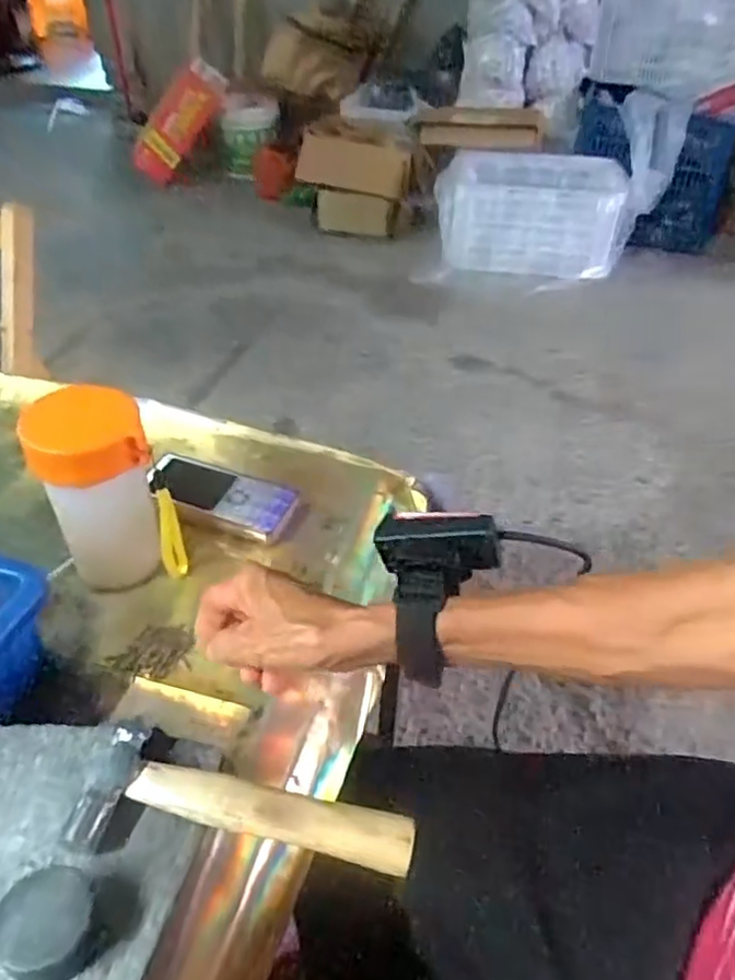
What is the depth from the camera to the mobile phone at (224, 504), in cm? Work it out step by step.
Edges: (149, 477), (292, 519)
Real size parallel to the image plane ≈ 11.7 cm
Size in the image = √((292 − 149)² + (519 − 477)²) = 149 px
Focal length ≈ 710 px
Distance = focal length × real size ÷ size in the image = 710 × 11.7 ÷ 149 = 55.8 cm
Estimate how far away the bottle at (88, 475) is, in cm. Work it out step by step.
Edges: (65, 385), (125, 590)
Real size parallel to the image plane ≈ 13.9 cm
Size in the image = √((125 − 65)² + (590 − 385)²) = 214 px
Distance = focal length × real size ÷ size in the image = 710 × 13.9 ÷ 214 = 46.1 cm
